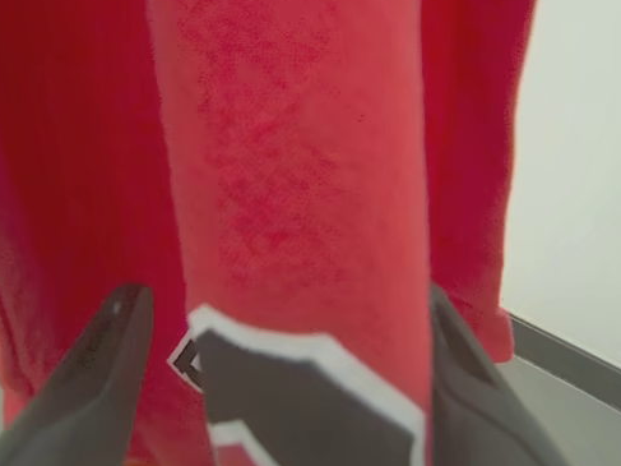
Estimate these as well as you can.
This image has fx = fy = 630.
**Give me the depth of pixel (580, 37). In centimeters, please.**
approximately 52.5 centimeters

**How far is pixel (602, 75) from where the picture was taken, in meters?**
approximately 0.526 meters

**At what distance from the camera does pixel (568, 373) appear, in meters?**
approximately 0.670 meters

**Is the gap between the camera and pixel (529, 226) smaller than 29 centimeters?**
no

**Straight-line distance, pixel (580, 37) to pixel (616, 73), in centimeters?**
approximately 4.1 centimeters

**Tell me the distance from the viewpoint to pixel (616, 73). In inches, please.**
approximately 20.3 inches

